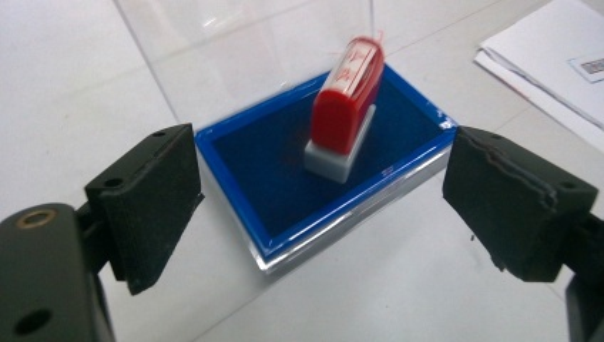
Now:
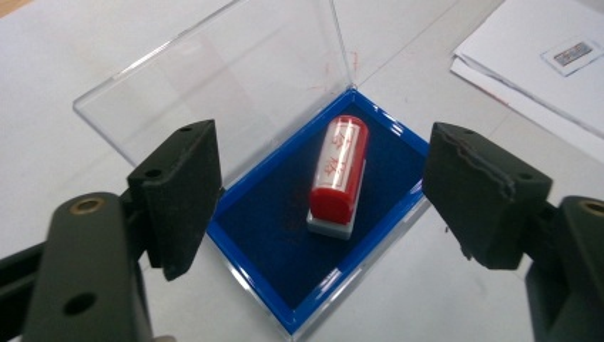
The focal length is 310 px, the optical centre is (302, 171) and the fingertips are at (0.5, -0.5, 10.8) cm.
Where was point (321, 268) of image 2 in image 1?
[309, 205]
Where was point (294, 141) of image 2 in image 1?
[305, 89]
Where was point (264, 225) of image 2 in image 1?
[260, 156]
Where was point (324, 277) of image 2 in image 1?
[310, 213]
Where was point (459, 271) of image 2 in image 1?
[455, 241]
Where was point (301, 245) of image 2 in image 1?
[293, 180]
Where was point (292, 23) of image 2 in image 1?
out of view
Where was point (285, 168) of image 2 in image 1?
[292, 111]
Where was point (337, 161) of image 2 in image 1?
[348, 71]
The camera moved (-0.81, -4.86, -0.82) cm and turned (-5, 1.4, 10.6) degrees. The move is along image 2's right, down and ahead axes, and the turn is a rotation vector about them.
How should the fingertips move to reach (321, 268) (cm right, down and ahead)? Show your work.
Same point in image 1: (309, 205)
Lens distortion: small
Without the rotation = (309, 205) rotated by (5, -1.4, -10.6) degrees = (305, 177)
Shift in y = 177 − 268 = -91 px
Pixels from centre = 177 − 171 = 6 px
Depth = (focal length × move down − pixels from centre × move ahead) ÷ shift = (310 × (-4.86) − 6 × (-0.82)) ÷ (-91) = (-1506.6 − (-4.92)) ÷ (-91) = -1501.68 ÷ (-91) = 16.5 cm
Right of the camera = (x − centre x) × depth ÷ focal length = (321 − 302) × 16.5 ÷ 310 = 1.0 cm
Down from the camera = (y − centre y) × depth ÷ focal length = (268 − 171) × 16.5 ÷ 310 = 5.2 cm
Offset = (right, down, depth) − fingertips = (1.0, 5.2, 16.5) − (0.5, -0.5, 10.8) = (0.5, 5.7, 5.7) cm
Between the fingers? no
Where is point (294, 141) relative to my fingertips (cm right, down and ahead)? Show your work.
Same point in image 1: (305, 89)
Lens distortion: small
Without the rotation = (305, 89) rotated by (5, -1.4, -10.6) degrees = (279, 61)
Shift in y = 61 − 141 = -80 px
Pixels from centre = 61 − 171 = -110 px
Depth = (focal length × move down − pixels from centre × move ahead) ÷ shift = (310 × (-4.86) − (-110) × (-0.82)) ÷ (-80) = (-1506.6 − 90.2) ÷ (-80) = -1596.8 ÷ (-80) = 20.0 cm
Right of the camera = (x − centre x) × depth ÷ focal length = (294 − 302) × 20.0 ÷ 310 = -0.5 cm
Down from the camera = (y − centre y) × depth ÷ focal length = (141 − 171) × 20.0 ÷ 310 = -1.9 cm
Offset = (right, down, depth) − fingertips = (-0.5, -1.9, 20.0) − (0.5, -0.5, 10.8) = (-1.0, -1.4, 9.2) cm
Between the fingers? no
